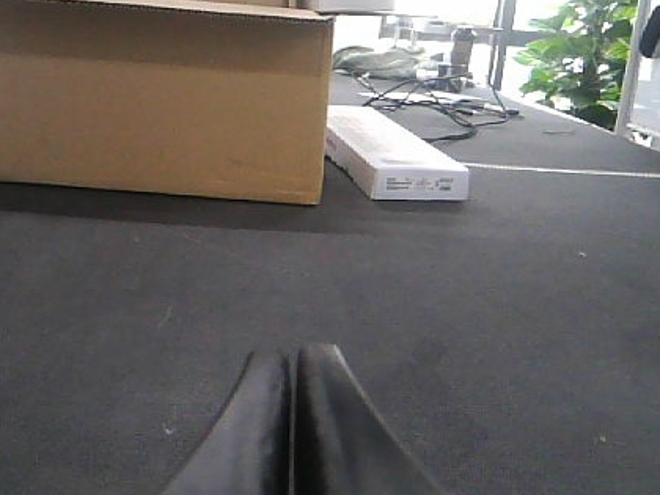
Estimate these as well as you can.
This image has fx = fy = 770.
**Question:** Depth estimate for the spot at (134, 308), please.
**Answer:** The range from the camera to the spot at (134, 308) is 25.2 inches.

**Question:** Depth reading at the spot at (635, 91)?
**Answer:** In this image, the depth of the spot at (635, 91) is roughly 71.3 inches.

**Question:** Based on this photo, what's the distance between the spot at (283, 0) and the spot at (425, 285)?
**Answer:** The distance separating the spot at (283, 0) and the spot at (425, 285) is roughly 15.8 inches.

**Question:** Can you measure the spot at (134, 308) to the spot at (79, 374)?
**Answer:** Measured point to point, the spot at (134, 308) and the spot at (79, 374) are 4.7 inches apart.

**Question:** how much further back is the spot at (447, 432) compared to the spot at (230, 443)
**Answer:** How much farther the spot at (447, 432) is than the spot at (230, 443) from the camera: 16.3 inches.

